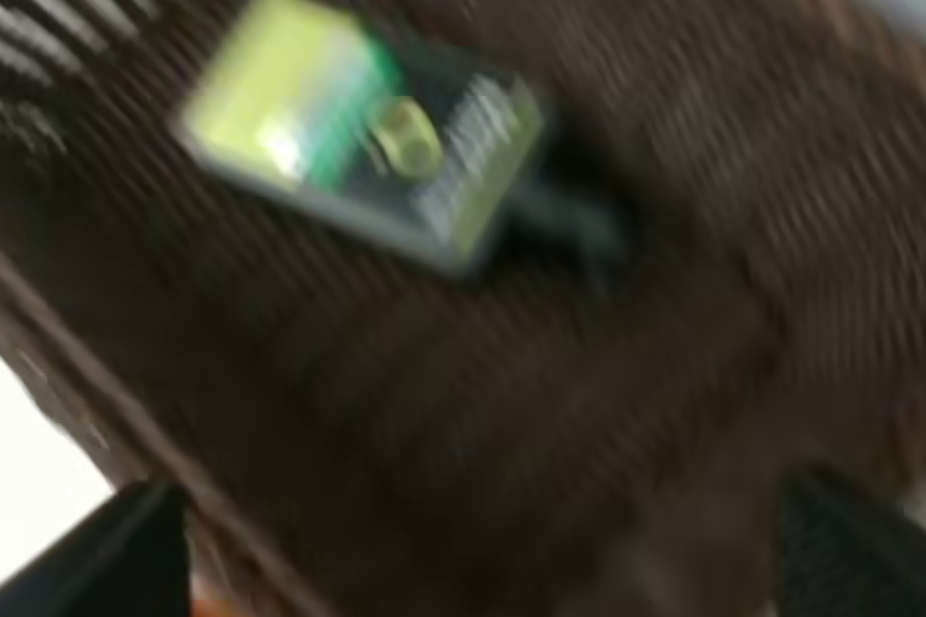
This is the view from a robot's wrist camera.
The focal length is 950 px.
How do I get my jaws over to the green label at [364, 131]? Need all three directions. left: 1.2 inches, then up: 0.1 inches, then forward: 7.7 inches
